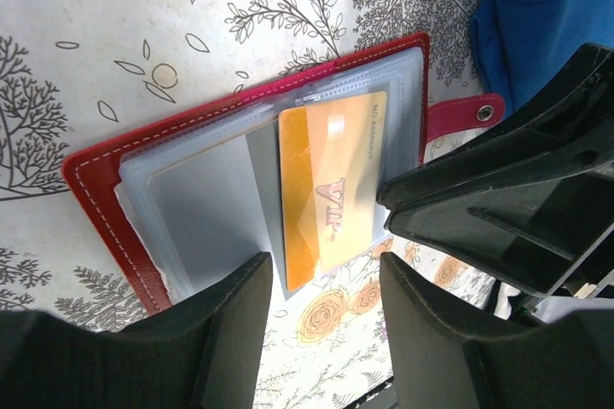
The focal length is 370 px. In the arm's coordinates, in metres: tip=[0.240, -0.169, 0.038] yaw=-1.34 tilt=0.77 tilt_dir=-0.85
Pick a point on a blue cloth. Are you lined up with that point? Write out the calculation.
Blue cloth: pixel (530, 33)
Where the gripper would land, going straight down: (300, 235)
Offset right in the image ≈ 0.140 m
Offset up in the image ≈ 0.074 m
Image right, in the arm's axes = (cos(yaw), sin(yaw)) = (cos(-1.34), sin(-1.34)) = (0.229, -0.973)
Image up, in the arm's axes = (-sin(yaw), cos(yaw)) = (0.973, 0.229)
Move = offset right × image right + offset up × image up = 0.140 × (0.229, -0.973) + 0.074 × (0.973, 0.229) = (0.104, -0.119) m
New position = tip + move = (0.240, -0.169) + (0.104, -0.119) = (0.344, -0.288) m
Length of the move = √(0.104² + (-0.119)²) = 0.158 m
Lined up (within 0.02 m)? 0.158 ≥ 0.02, so no
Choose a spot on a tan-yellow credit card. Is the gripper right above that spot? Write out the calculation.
Tan-yellow credit card: pixel (331, 131)
Where the gripper would land, going straight down: (300, 235)
Offset right in the image ≈ 0.017 m
Offset up in the image ≈ 0.044 m
Image right, in the arm's axes = (cos(yaw), sin(yaw)) = (cos(-1.34), sin(-1.34)) = (0.229, -0.973)
Image up, in the arm's axes = (-sin(yaw), cos(yaw)) = (0.973, 0.229)
Move = offset right × image right + offset up × image up = 0.017 × (0.229, -0.973) + 0.044 × (0.973, 0.229) = (0.047, -0.006) m
New position = tip + move = (0.240, -0.169) + (0.047, -0.006) = (0.287, -0.175) m
Length of the move = √(0.047² + (-0.006)²) = 0.047 m
Lined up (within 0.02 m)? 0.047 ≥ 0.02, so no
